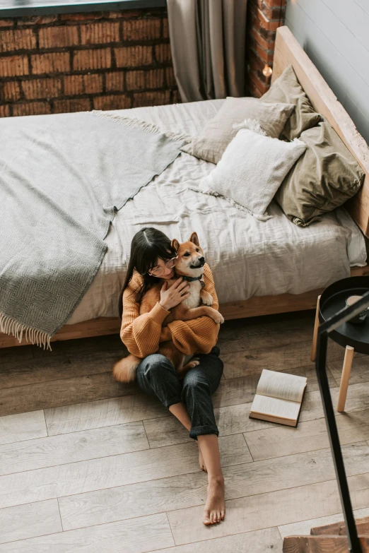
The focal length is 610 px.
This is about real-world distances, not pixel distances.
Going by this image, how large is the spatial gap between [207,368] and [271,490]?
1.51ft

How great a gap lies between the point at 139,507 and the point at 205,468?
250 millimetres

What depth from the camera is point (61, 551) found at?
5.89ft

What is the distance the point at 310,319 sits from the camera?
2648mm

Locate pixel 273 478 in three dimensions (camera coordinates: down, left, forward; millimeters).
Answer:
(659, -289, 1996)

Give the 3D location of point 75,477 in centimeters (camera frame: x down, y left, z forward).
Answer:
(66, 35, 200)

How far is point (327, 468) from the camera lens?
2.02 metres

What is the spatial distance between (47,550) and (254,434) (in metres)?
0.77

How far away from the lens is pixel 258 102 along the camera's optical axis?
283 centimetres

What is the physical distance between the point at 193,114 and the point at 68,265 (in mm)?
1330

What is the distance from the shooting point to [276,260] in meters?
2.38

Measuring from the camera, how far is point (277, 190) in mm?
2535

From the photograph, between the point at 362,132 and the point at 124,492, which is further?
the point at 362,132

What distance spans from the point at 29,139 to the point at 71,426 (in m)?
1.48

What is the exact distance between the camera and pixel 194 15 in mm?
3557

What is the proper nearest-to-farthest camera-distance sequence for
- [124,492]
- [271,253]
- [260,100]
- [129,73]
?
[124,492], [271,253], [260,100], [129,73]

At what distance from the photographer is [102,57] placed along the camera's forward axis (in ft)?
12.3

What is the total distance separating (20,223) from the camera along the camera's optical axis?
2.41 meters

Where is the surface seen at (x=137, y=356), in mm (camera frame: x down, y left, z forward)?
(283, 167, 2168)

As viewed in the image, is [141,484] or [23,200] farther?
[23,200]

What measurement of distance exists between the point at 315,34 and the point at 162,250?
153 centimetres

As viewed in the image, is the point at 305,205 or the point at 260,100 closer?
the point at 305,205

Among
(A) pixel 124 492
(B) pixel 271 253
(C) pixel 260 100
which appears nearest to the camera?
(A) pixel 124 492
